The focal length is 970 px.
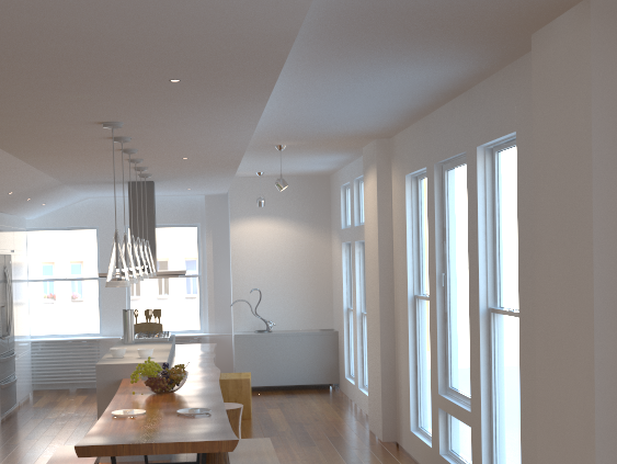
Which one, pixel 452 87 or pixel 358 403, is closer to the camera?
pixel 452 87

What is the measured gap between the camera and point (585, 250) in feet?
13.5

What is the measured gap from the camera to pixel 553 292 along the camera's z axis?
4465mm

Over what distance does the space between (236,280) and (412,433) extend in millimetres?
4918

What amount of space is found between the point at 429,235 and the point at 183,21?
420 centimetres

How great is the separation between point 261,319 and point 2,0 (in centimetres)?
961

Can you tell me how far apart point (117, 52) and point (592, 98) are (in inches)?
75.4

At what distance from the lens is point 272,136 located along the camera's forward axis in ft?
27.3

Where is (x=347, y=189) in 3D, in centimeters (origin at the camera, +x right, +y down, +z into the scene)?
(46, -50, 1170)

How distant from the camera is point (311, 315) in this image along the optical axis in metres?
12.6

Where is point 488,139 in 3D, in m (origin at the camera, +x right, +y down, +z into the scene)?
(1.06, -0.54, 5.86)

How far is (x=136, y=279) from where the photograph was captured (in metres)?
6.55

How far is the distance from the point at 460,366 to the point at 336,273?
17.9ft

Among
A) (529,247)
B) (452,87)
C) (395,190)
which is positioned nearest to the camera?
(529,247)

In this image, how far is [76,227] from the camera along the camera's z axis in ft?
42.2

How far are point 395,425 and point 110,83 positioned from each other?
5079 mm

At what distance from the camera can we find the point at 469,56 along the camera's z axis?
5196 millimetres

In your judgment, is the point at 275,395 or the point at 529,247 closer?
the point at 529,247

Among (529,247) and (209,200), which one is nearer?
(529,247)

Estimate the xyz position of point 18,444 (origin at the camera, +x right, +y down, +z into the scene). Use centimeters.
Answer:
(-271, 198, 884)

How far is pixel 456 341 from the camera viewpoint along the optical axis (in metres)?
6.91

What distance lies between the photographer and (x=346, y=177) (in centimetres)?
1126

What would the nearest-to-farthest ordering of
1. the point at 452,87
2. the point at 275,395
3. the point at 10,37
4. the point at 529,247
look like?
the point at 10,37 → the point at 529,247 → the point at 452,87 → the point at 275,395
